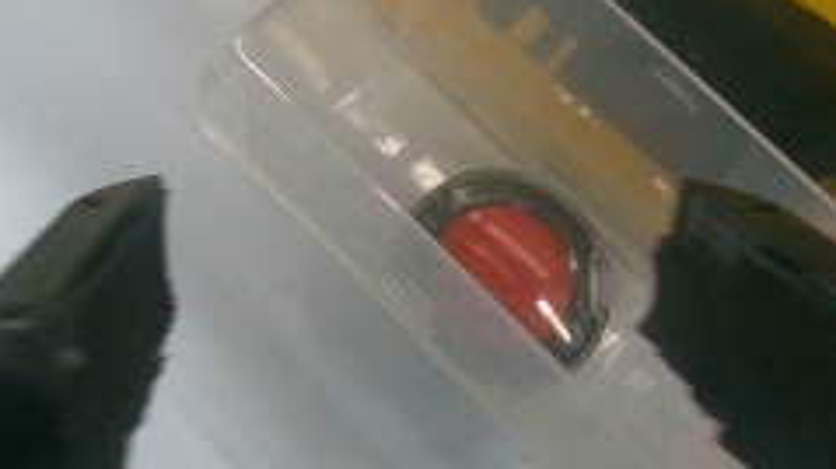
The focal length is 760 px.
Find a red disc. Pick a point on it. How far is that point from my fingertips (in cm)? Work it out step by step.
Where the fingertips would meet: pixel (398, 232), depth ≈ 11.2 cm
Red disc: pixel (505, 246), depth ≈ 21.0 cm
Ahead = object depth - fingertip depth = 21.0 - 11.2 = 9.8 cm
Right of the fingertips ≈ 3.7 cm
Down from the fingertips ≈ 1.0 cm
Total distance = sqrt(ahead^2 + right^2 + down^2) = sqrt(9.8^2 + 3.7^2 + 1.0^2) = 10.5 cm
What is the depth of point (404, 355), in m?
0.232
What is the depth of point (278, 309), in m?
0.231
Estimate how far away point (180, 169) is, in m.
0.242
